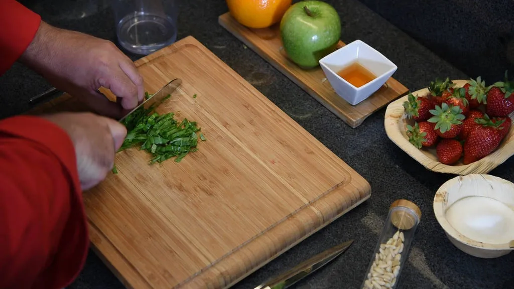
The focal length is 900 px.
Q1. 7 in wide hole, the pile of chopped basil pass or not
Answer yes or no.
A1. yes

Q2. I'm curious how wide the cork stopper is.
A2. around 1.3 in

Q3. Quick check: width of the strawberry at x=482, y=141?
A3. around 1.3 in

